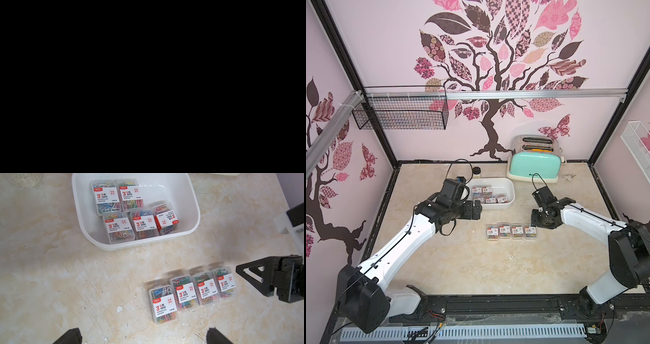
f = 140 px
Input: Would you say the white storage box at (187, 185) is less than 7 in from the gripper's fingertips? Answer yes or no.
Output: no
